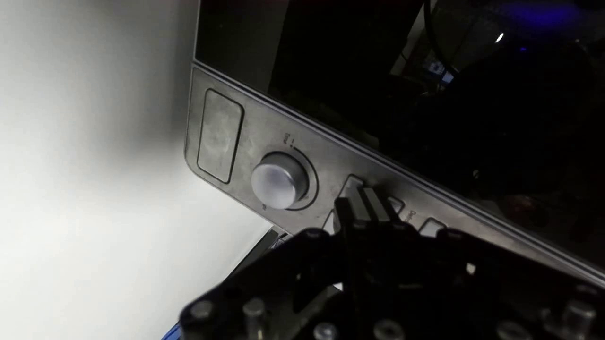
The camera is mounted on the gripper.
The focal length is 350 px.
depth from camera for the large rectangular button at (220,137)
Around 0.201 m.
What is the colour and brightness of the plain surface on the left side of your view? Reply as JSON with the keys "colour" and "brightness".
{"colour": "white", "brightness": "bright"}
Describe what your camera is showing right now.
A dark gripper is reaching toward the silver control panel of an appliance with a glossy black front, next to a plain white surface.
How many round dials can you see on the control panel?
Just one
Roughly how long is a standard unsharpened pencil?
A standard unsharpened pencil is about 19 centimetres long.
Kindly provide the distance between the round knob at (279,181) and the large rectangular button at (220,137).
I'd say 0.047 m.
